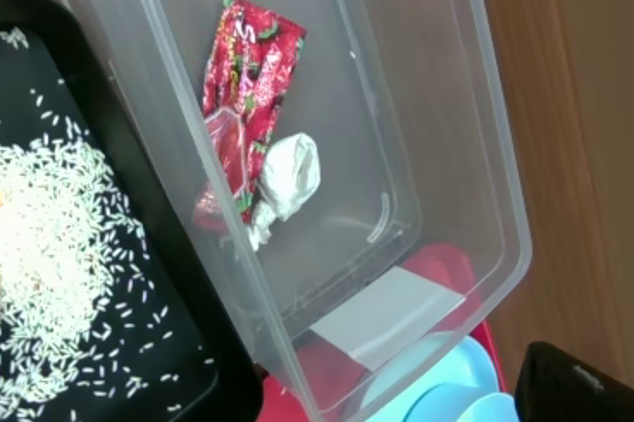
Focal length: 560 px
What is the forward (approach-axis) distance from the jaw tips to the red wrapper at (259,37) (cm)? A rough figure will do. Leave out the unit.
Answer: 26
